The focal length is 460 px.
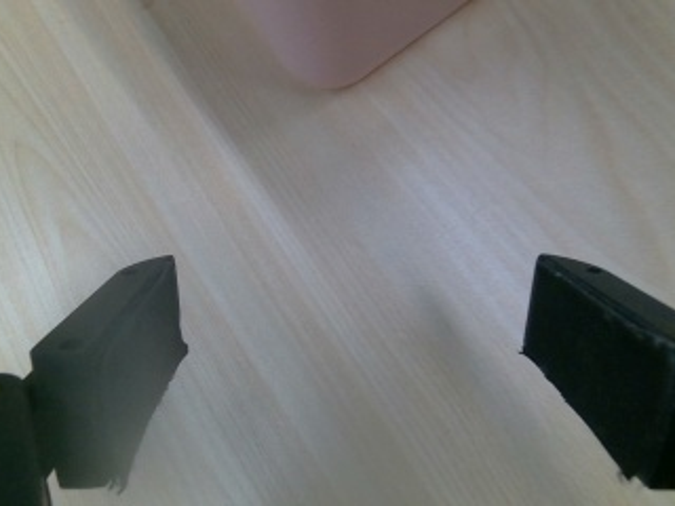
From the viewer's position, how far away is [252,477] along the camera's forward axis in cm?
16.5

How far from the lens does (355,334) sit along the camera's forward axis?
0.545 feet

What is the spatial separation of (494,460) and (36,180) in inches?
8.16

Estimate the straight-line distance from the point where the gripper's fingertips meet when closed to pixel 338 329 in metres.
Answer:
0.06

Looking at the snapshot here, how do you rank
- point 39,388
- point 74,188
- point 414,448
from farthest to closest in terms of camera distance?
point 74,188
point 414,448
point 39,388

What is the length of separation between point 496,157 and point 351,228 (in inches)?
2.29

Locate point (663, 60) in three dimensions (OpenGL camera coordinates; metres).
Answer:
(0.114, 0.067, -0.166)

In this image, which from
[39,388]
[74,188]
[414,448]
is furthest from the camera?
[74,188]

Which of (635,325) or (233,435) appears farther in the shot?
(233,435)

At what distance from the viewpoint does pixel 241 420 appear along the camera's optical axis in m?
0.17

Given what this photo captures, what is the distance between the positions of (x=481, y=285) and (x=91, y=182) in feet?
0.52

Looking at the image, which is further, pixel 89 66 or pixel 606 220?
pixel 89 66

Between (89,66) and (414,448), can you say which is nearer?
(414,448)

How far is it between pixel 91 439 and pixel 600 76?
18.8 cm

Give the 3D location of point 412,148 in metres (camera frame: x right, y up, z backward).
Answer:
(0.027, 0.039, -0.171)

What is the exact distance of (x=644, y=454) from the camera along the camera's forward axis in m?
0.07

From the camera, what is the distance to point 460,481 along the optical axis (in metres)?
0.16

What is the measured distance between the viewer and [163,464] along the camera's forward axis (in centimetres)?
16.8

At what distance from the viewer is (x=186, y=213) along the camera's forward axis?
0.579 ft

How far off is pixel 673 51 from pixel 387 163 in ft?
0.35

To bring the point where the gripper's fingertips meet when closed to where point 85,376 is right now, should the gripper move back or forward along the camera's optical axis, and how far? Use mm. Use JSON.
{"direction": "back", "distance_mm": 50}

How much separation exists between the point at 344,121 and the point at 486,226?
6.5 cm

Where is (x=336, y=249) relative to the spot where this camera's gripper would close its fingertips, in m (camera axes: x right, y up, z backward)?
(-0.003, 0.008, -0.057)

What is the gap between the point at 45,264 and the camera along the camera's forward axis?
0.590ft

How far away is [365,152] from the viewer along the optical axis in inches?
6.79

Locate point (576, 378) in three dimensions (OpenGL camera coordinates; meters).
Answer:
(0.044, -0.023, -0.087)

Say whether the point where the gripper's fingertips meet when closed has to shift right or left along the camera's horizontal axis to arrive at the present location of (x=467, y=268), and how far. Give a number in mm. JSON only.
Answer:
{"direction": "right", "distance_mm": 43}
